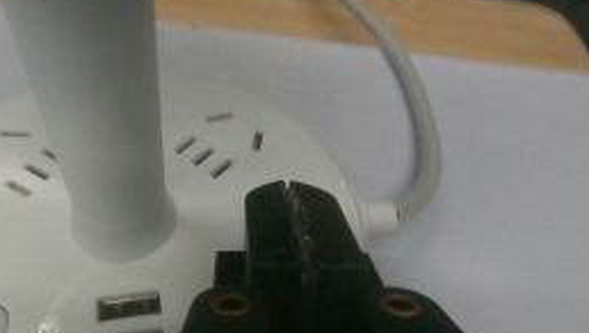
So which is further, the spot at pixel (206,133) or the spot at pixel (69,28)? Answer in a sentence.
The farther one is the spot at pixel (206,133).

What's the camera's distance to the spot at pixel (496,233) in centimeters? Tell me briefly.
Around 17.1cm.

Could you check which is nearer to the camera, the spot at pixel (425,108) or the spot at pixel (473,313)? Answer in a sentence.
The spot at pixel (473,313) is nearer the lens.

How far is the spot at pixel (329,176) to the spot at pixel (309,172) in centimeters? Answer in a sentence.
I'd say 0.6cm.

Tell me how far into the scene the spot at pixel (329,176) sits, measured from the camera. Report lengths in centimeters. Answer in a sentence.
The spot at pixel (329,176) sits about 13.7cm away.

